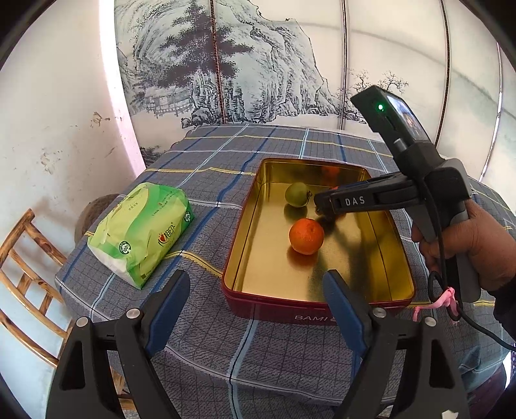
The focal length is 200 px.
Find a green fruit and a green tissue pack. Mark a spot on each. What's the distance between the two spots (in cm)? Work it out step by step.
Green fruit: pixel (297, 194), depth ≈ 27.1 cm
Green tissue pack: pixel (142, 231), depth ≈ 19.8 cm
Gap in the image plane ≈ 19.2 cm
Depth gap = 27.1 − 19.8 = 7.3 cm
Total distance = √(gap in the image plane² + depth gap²) = √(19.2² + 7.3²) = 20.5 cm
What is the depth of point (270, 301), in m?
0.142
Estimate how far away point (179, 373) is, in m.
0.128
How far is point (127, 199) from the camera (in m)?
0.218
